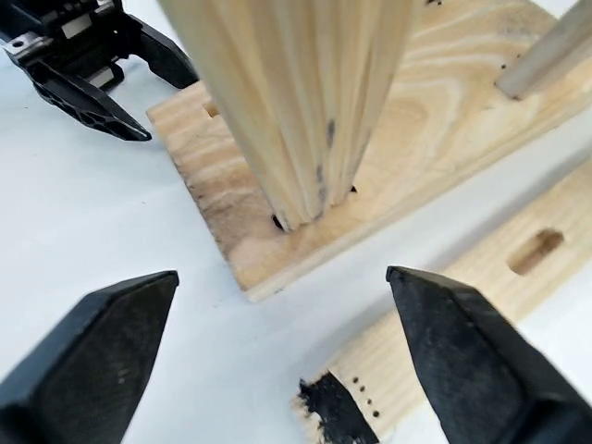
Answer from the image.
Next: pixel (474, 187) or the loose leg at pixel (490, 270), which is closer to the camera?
loose leg at pixel (490, 270)
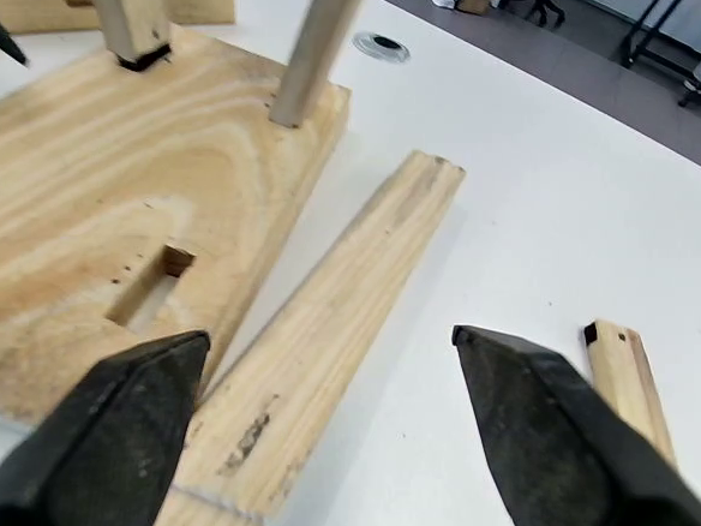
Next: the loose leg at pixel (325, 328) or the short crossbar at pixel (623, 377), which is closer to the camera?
loose leg
